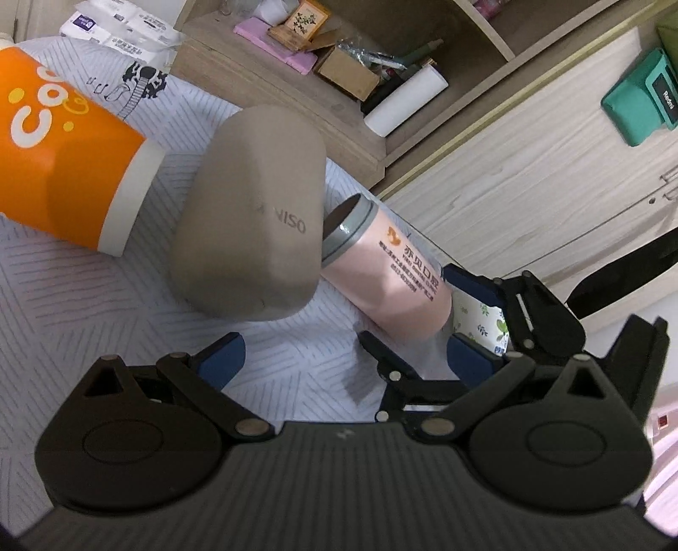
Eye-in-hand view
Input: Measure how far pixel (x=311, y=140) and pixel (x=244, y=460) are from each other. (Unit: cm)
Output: 16.2cm
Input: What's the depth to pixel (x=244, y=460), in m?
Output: Roughly 0.048m from the viewpoint.
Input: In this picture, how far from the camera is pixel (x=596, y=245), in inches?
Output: 23.4in from the camera.
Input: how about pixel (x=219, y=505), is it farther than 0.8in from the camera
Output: yes
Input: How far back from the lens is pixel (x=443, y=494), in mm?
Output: Around 40mm.
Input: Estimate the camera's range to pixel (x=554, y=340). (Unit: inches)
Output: Approximately 6.7in.
